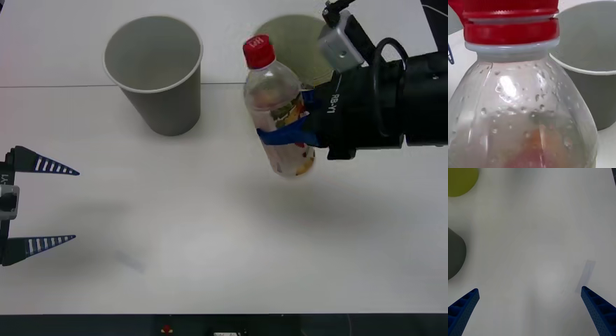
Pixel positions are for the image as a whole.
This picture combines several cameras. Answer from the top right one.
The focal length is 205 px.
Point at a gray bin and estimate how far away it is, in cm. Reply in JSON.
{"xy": [606, 59], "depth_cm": 49.3}
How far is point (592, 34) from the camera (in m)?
0.459
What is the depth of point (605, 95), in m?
0.357
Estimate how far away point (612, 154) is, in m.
0.455
